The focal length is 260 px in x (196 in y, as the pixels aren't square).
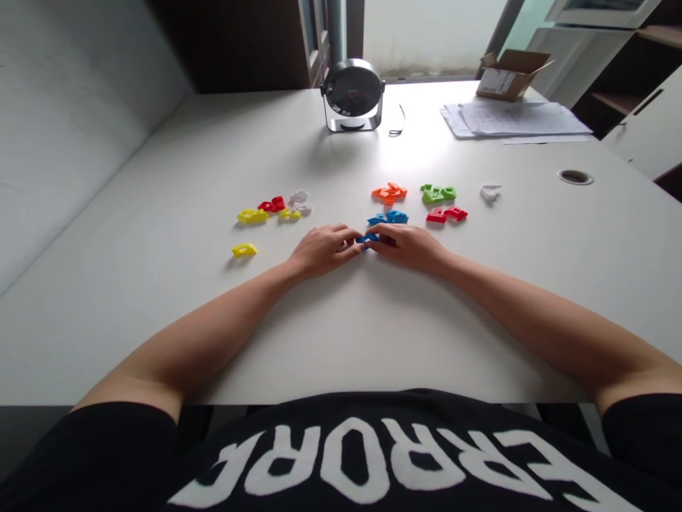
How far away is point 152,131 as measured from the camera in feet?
2.361

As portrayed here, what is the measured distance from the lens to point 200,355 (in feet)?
0.973

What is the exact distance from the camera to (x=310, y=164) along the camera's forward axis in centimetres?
60.7

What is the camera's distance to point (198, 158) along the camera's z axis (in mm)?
696

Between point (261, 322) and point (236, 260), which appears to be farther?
point (236, 260)

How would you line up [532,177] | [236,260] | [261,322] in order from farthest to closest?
1. [532,177]
2. [236,260]
3. [261,322]

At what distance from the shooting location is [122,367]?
279 millimetres

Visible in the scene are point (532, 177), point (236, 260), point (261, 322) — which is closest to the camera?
point (261, 322)

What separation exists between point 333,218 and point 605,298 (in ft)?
1.547

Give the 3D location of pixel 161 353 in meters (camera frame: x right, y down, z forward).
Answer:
(-0.195, 0.141, 0.282)

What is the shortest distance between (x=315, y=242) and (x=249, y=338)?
0.639ft

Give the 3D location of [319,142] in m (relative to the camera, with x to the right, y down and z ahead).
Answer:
(-0.056, -0.397, 0.663)

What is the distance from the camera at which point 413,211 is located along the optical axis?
19.73 inches

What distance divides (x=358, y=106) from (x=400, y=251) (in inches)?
21.31

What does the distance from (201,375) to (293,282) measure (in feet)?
0.584

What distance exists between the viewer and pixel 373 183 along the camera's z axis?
54.5 cm

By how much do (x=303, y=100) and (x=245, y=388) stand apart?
93.6 cm

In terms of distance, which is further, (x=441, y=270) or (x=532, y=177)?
(x=532, y=177)

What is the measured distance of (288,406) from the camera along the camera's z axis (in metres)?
0.297

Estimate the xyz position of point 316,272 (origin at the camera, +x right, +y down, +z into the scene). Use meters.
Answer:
(-0.036, 0.032, 0.387)

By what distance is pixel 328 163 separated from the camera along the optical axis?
23.88 inches

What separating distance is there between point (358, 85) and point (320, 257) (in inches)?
22.61

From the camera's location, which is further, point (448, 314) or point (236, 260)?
point (236, 260)
